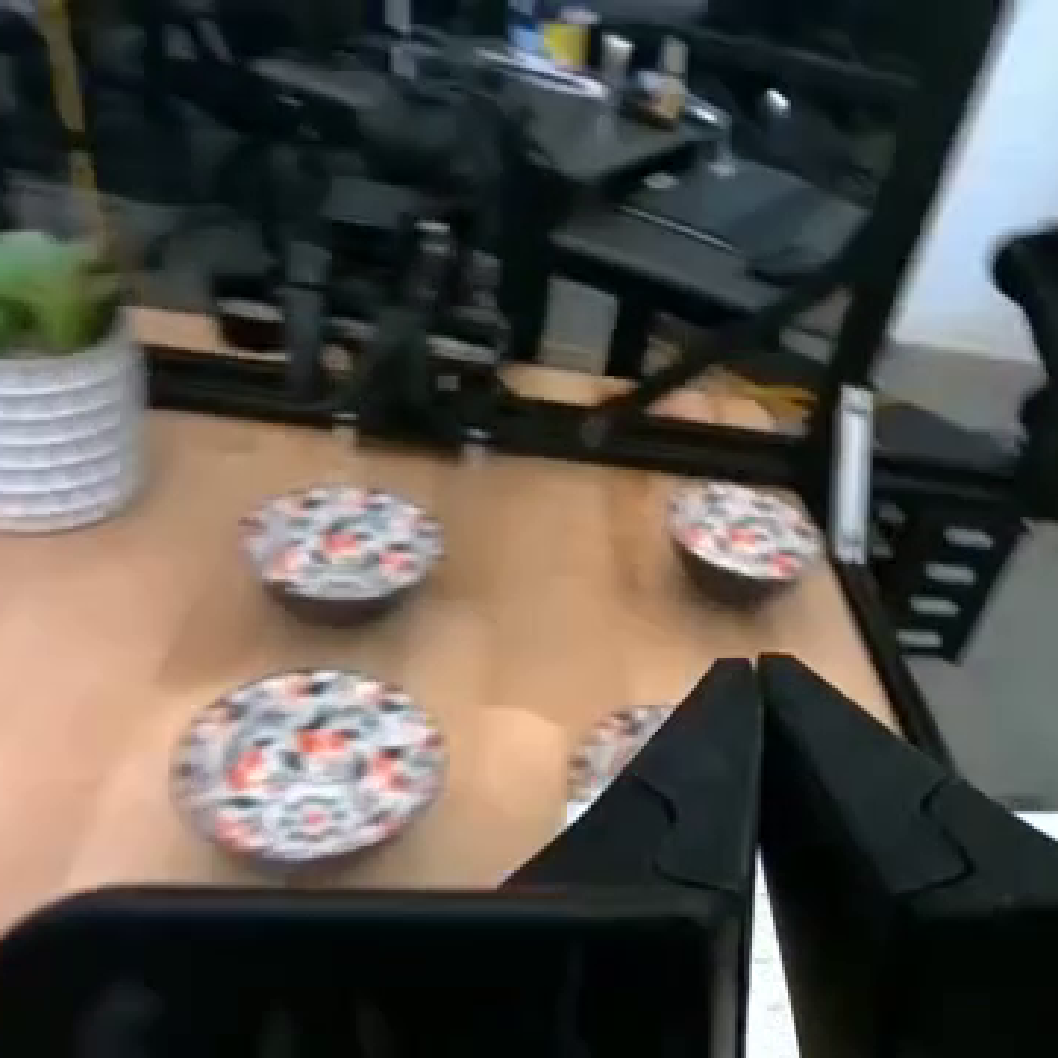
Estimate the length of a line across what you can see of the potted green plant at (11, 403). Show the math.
Actual size ≈ 18.6 cm
Edges: (11, 233), (11, 530)
Size in pixels = 530 − 233 = 297 px
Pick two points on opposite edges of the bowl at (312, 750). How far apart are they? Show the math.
Actual size ≈ 12.3 cm
Edges: (178, 809), (432, 724)
Size in pixels = √((432 − 178)² + (809 − 724)²) = 268 px
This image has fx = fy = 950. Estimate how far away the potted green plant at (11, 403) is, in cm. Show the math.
Depth = focal length × actual size ÷ size in pixels = 950 × 18.6 ÷ 297 = 59.5 cm
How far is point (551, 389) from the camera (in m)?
0.96
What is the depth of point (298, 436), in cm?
78.6
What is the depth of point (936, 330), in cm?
346.1
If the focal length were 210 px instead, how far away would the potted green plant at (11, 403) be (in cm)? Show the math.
Depth = focal length × actual size ÷ size in pixels = 210 × 18.6 ÷ 297 = 13.2 cm
